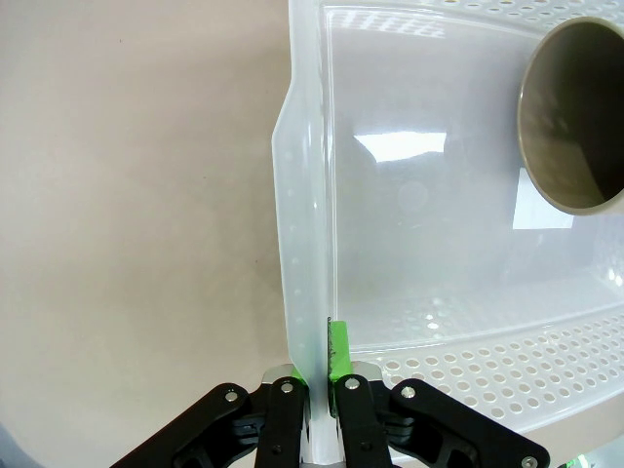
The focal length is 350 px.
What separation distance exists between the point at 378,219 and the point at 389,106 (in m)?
0.058

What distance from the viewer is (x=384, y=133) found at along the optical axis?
0.546 ft

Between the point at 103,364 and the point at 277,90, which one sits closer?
the point at 277,90

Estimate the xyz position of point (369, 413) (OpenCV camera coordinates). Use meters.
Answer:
(0.015, 0.046, 0.085)

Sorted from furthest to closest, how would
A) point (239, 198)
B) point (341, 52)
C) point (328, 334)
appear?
point (239, 198), point (341, 52), point (328, 334)

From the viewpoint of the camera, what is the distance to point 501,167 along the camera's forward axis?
0.174 m

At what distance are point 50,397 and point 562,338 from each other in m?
0.435

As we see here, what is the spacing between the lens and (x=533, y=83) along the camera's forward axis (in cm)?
15.2

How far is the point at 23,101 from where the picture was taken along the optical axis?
156 mm

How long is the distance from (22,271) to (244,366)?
7.08 inches

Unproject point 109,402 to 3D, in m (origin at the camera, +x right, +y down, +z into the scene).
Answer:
(-0.169, 0.136, 0.240)

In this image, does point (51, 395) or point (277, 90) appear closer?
point (277, 90)

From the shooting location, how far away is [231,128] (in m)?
0.166

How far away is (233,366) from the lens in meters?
0.219

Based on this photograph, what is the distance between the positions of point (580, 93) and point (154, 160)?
0.803ft

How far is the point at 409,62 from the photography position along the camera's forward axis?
0.155 metres

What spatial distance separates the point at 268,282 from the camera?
0.196 metres

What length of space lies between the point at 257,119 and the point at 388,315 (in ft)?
0.438

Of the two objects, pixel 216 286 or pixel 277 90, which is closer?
pixel 277 90

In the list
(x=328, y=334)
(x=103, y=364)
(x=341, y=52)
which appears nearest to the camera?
(x=328, y=334)

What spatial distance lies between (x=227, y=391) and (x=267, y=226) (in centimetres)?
10.3

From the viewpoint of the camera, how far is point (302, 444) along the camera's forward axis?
8.3cm

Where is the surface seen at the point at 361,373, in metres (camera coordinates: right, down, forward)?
(0.015, 0.041, 0.103)
